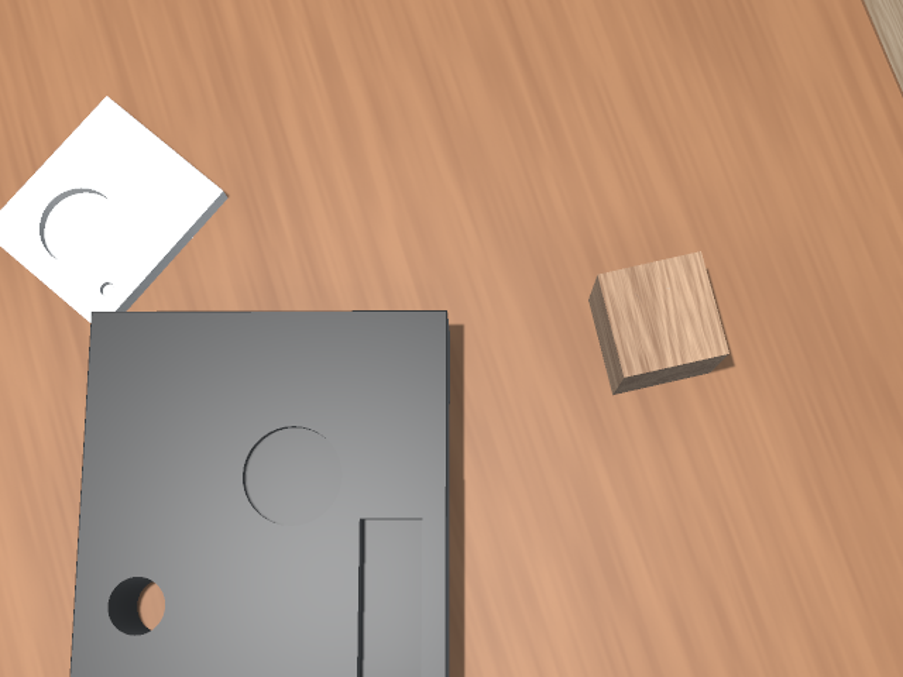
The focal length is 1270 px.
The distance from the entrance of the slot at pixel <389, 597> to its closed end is 0.4in.
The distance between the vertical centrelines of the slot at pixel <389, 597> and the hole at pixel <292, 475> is 2.1in.
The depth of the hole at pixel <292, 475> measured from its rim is 0.2in.
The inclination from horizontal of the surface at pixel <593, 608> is 0 degrees.
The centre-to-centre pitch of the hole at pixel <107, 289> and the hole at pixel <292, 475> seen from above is 4.2in.
